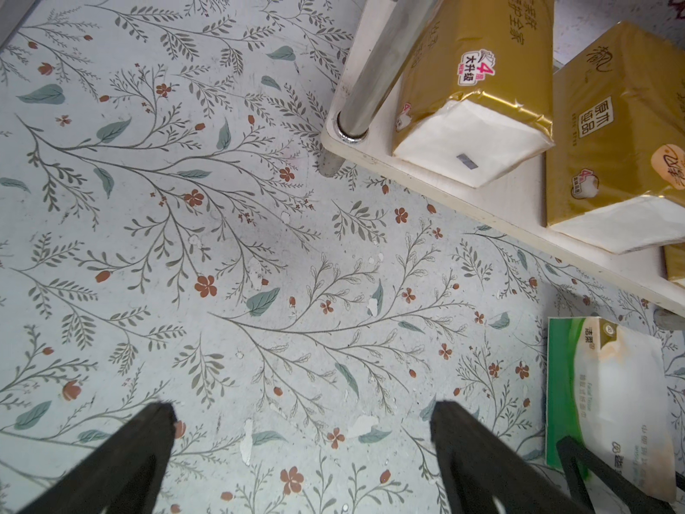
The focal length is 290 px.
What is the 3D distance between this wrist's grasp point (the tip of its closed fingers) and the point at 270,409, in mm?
161

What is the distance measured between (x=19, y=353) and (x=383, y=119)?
0.32m

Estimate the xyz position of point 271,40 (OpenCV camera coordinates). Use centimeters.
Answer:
(-7.8, -22.0, 30.2)

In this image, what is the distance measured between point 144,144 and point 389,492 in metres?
0.35

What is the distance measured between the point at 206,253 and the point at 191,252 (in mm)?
12

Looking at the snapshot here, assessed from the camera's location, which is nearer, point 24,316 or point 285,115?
point 24,316

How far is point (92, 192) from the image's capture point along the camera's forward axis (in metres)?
0.21

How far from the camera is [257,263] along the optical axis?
25.0cm

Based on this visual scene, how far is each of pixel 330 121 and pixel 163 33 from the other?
0.651ft

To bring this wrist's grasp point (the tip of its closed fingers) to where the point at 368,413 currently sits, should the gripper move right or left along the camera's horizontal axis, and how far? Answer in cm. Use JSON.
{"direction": "right", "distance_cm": 3.2}

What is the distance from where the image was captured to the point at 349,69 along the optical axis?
0.25 metres

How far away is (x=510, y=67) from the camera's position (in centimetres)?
18.7

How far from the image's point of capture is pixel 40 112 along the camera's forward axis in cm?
21.3

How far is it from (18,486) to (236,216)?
0.23 meters

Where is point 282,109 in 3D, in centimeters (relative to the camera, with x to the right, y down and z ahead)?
(-6.4, -14.2, 29.0)

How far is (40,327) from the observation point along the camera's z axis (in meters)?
0.19

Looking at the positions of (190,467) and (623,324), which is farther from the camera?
(623,324)

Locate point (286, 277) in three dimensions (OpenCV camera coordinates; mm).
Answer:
(-53, 18, 257)

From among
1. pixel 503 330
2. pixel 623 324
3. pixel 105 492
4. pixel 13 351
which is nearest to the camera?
pixel 105 492

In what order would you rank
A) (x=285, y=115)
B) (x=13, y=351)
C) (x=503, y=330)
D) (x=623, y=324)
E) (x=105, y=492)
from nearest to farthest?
(x=105, y=492), (x=13, y=351), (x=285, y=115), (x=503, y=330), (x=623, y=324)

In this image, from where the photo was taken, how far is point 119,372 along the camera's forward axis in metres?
0.20

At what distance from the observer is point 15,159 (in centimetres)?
20.0

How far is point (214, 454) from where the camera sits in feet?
0.69

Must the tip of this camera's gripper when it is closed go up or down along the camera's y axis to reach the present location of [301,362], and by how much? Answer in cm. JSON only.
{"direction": "down", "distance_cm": 3.6}

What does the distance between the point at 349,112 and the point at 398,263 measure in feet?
0.47

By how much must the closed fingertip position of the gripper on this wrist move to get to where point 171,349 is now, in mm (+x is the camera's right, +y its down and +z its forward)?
(-125, 19, 120)

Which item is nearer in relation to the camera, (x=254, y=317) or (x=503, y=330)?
(x=254, y=317)
